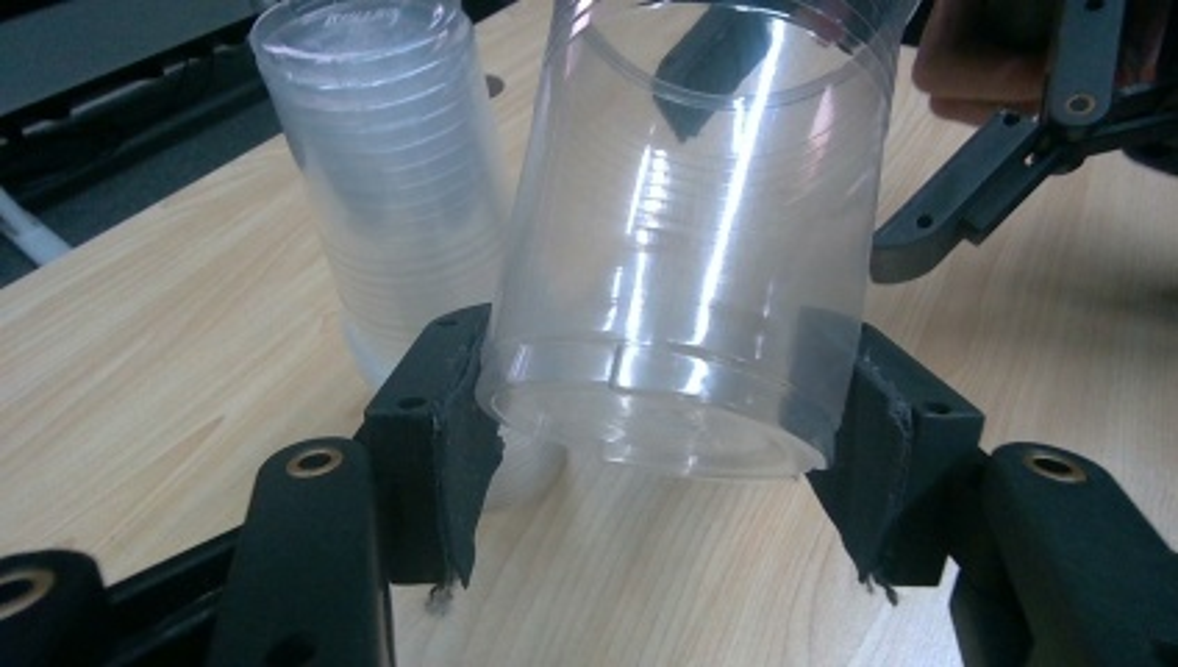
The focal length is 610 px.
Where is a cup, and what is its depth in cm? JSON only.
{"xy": [673, 340], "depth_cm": 7.0}
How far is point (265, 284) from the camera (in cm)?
35.1
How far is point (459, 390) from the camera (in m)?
0.082
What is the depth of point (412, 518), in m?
0.077
